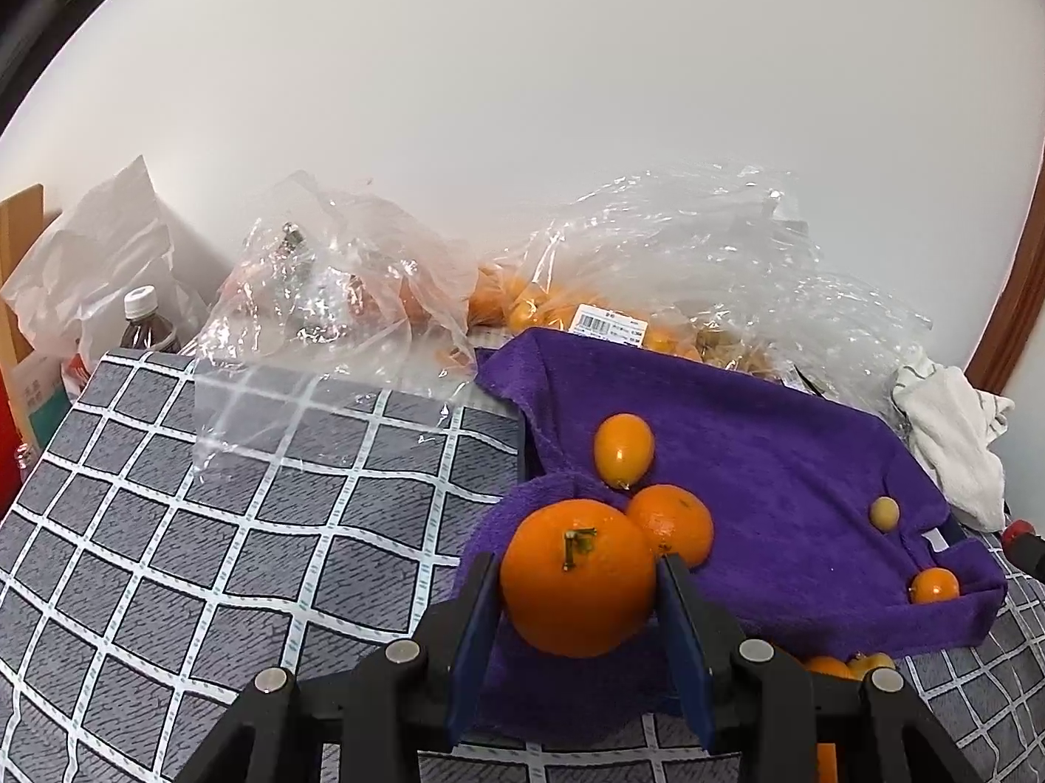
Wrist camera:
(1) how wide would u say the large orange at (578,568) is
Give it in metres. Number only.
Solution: 0.038
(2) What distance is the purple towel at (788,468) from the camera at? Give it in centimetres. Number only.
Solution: 29.8
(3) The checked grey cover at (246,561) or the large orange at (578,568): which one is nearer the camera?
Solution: large orange
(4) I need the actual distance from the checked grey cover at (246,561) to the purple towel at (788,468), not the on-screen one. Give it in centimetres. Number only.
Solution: 32.4
